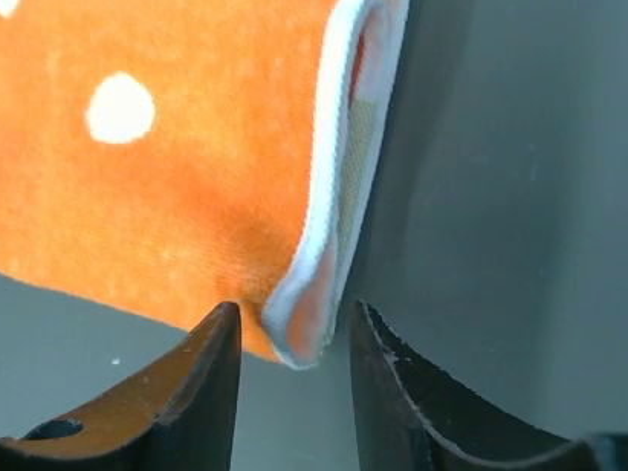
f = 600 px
The point at (350,288) lies at roughly 0.174 m from the camera.
The straight-line distance between the point at (593,118) and the point at (402,72) is 0.051 m.
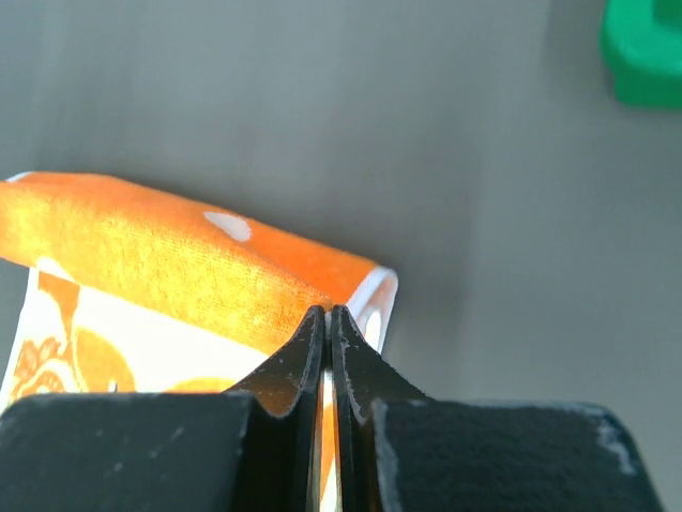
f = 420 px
The point at (486,435) lies at roughly 0.032 m from the camera.
The straight-line distance between the point at (400,347) and the point at (428,201) is 0.070 m.
